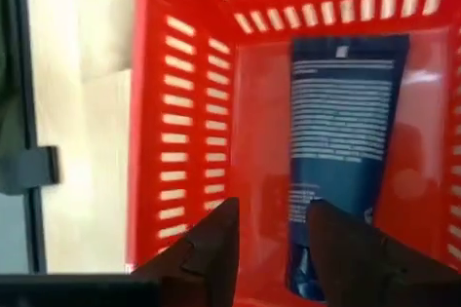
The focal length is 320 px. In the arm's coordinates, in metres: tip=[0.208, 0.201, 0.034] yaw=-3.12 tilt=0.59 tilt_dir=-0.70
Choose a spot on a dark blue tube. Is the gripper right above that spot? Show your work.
Dark blue tube: at (342, 145)
Going straight down, the gripper lands at: (306, 196)
Offset right in the image ≈ 0.018 m
Offset up in the image ≈ 0.024 m
Image right, in the arm's axes = (cos(yaw), sin(yaw)) = (cos(-3.12), sin(-3.12)) = (-1.000, -0.022)
Image up, in the arm's axes = (-sin(yaw), cos(yaw)) = (0.022, -1.000)
Move = offset right · image right + offset up · image up = 0.018 · (-1.000, -0.022) + 0.024 · (0.022, -1.000) = (-0.017, -0.024) m
Goal = tip + move = (0.208, 0.201) + (-0.017, -0.024) = (0.191, 0.177) m
Length of the move = √((-0.017)² + (-0.024)²) = 0.029 m
Lined up (within 0.02 m)? 0.029 ≥ 0.02, so no
